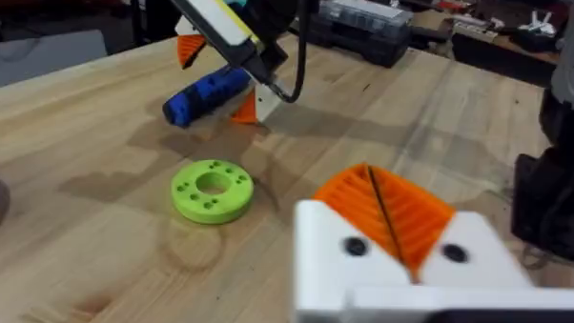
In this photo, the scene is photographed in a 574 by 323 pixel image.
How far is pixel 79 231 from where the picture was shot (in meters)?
0.332

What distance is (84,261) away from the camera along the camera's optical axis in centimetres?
30.7

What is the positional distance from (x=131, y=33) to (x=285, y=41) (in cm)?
179.9

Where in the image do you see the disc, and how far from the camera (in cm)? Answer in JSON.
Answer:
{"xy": [213, 188], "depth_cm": 39.8}

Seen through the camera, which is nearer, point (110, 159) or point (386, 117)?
point (110, 159)

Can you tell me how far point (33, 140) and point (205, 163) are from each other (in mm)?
222

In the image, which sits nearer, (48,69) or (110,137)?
(110,137)

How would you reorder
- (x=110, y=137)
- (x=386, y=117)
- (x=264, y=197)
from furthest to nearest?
(x=386, y=117) → (x=110, y=137) → (x=264, y=197)

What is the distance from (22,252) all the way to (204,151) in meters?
0.219

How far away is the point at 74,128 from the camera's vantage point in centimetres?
46.0

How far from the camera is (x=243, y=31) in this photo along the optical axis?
31.3 cm

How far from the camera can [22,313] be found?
264mm

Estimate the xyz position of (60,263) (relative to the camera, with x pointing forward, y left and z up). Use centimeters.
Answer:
(30.2, 19.9, -9.0)

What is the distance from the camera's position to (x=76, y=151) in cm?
42.2

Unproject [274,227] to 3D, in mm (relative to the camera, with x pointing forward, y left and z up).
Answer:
(370, 14, -70)

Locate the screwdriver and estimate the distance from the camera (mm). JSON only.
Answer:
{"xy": [203, 93], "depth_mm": 516}

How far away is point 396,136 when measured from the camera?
557mm

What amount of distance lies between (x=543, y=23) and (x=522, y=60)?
192mm

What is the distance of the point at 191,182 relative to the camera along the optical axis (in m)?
0.377
